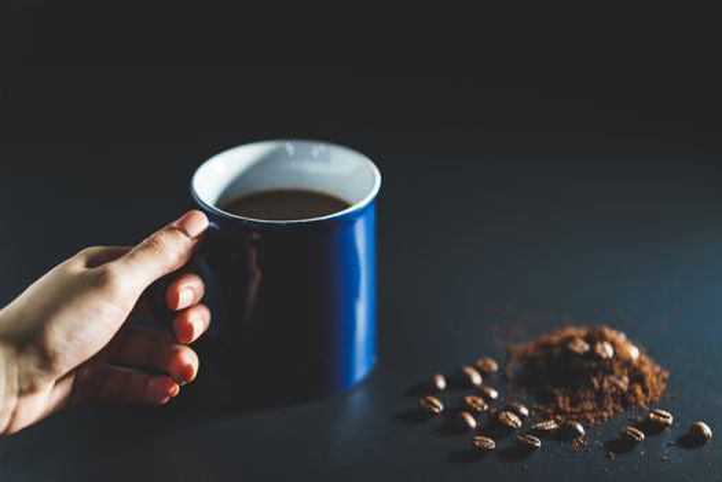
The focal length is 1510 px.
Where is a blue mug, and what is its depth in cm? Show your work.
Position in the image: (288, 274)
Edge pixels: (282, 401), (293, 142)
Span in pixels = √((293 − 282)² + (401 − 142)²) = 259 px
Physical span ≈ 11.5 cm
Distance = focal length × physical span ÷ span in pixels = 1510 × 11.5 ÷ 259 = 67.0 cm
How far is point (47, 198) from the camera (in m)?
0.854
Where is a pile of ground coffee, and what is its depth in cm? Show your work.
Position in the image: (585, 373)
Edge pixels: (506, 368), (666, 379)
Span in pixels = √((666 − 506)² + (379 − 368)²) = 160 px
Physical span ≈ 7.5 cm
Distance = focal length × physical span ÷ span in pixels = 1510 × 7.5 ÷ 160 = 70.8 cm
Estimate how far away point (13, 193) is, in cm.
85.8
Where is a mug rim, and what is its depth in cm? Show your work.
Position in the image: (293, 221)
Edge pixels: (191, 187), (380, 182)
Span in pixels = √((380 − 191)² + (187 − 182)²) = 189 px
Physical span ≈ 8.2 cm
Distance = focal length × physical span ÷ span in pixels = 1510 × 8.2 ÷ 189 = 65.5 cm
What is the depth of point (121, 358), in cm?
70.8
